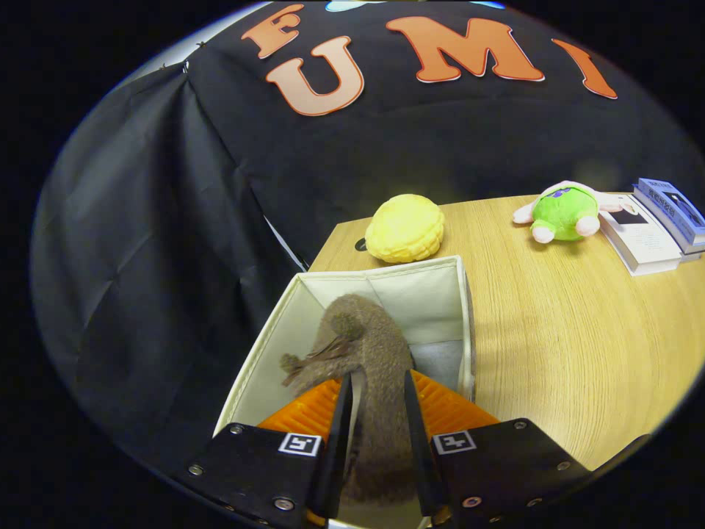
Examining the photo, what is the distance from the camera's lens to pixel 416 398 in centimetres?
9.6

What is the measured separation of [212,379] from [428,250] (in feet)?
2.450

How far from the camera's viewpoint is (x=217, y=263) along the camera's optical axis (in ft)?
2.422

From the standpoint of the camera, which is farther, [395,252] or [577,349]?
[395,252]

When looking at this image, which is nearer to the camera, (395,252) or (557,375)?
(557,375)

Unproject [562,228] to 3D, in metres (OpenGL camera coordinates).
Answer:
(0.345, 0.075, -0.282)

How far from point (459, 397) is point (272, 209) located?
3.280 ft

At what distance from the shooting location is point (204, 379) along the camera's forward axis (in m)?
0.554

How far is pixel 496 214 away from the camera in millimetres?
478

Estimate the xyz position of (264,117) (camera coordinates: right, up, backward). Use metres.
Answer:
(-0.321, 0.580, -0.645)

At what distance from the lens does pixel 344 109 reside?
0.567m

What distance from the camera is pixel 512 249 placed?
1.237 ft

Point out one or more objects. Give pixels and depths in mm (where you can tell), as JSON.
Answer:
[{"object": "open fabric box", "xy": [463, 323]}, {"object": "wooden counter", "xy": [584, 345]}, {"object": "yellow round plush", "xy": [405, 228], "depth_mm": 421}, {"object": "white book", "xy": [638, 239]}, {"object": "blue book", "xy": [674, 206]}, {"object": "brown fuzzy shoe", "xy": [360, 345]}]

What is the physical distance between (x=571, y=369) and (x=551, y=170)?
0.615m

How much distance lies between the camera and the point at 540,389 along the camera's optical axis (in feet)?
0.600

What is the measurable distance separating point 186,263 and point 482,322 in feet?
2.600

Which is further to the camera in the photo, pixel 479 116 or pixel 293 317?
pixel 479 116

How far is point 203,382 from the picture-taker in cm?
54.7
